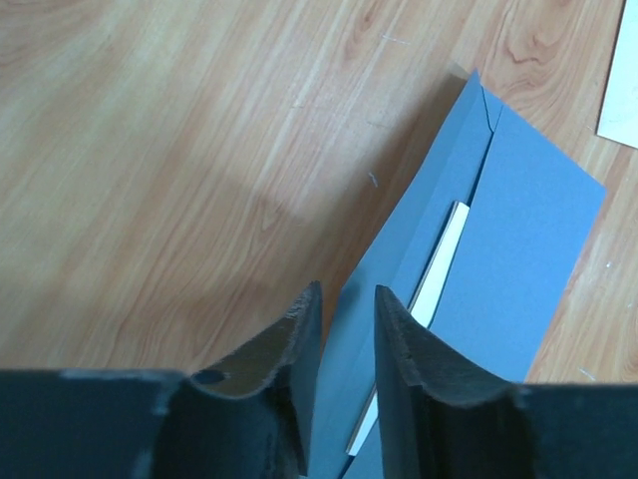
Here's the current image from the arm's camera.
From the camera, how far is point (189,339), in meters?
0.167 m from the camera.

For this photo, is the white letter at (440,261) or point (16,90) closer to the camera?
Should be point (16,90).

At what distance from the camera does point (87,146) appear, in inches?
About 5.7 in from the camera.

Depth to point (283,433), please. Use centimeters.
That's 6.6 cm.

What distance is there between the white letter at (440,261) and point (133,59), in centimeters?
It's about 14.9 cm.

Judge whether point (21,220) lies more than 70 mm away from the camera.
yes

